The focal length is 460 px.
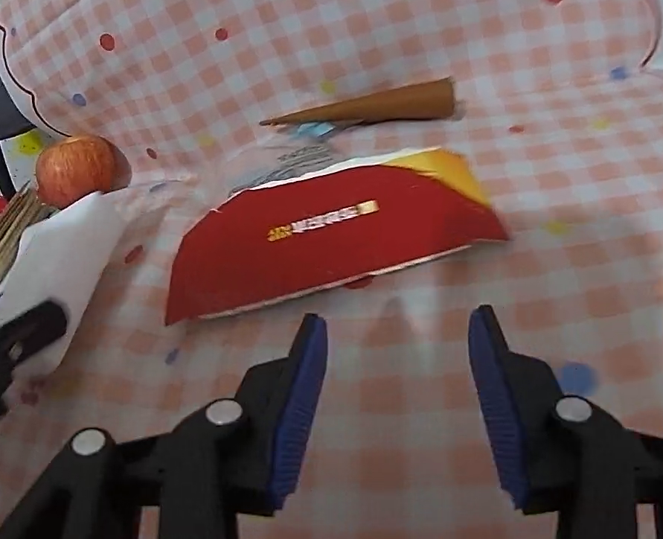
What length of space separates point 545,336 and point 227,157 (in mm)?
297

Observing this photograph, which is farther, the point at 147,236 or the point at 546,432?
the point at 147,236

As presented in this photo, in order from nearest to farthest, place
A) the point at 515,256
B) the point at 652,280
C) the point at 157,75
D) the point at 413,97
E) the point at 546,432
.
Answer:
1. the point at 546,432
2. the point at 652,280
3. the point at 515,256
4. the point at 413,97
5. the point at 157,75

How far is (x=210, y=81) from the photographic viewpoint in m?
0.327

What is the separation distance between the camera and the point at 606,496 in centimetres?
5.3

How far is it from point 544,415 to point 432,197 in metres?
0.145

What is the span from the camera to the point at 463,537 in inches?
4.76

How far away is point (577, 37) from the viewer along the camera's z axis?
265 mm

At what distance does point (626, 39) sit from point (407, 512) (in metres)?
0.336

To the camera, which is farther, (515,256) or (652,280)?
(515,256)

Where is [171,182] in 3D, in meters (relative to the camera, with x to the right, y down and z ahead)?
(-0.129, -0.066, 0.347)

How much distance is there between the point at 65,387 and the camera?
20.5 centimetres

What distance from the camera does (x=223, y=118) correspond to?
0.350m

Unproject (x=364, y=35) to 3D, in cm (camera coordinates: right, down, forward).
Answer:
(2.0, -16.4, 29.3)

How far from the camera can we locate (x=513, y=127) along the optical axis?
0.873ft

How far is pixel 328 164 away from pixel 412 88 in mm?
75

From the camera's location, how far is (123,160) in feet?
1.336

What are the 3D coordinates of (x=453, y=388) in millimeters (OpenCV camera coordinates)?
(43, 44, 158)

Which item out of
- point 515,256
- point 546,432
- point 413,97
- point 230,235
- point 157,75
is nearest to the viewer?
point 546,432

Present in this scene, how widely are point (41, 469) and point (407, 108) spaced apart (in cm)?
29.9

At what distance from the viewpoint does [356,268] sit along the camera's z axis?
0.192 m

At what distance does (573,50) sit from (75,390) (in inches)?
15.06

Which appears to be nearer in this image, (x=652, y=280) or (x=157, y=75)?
(x=652, y=280)
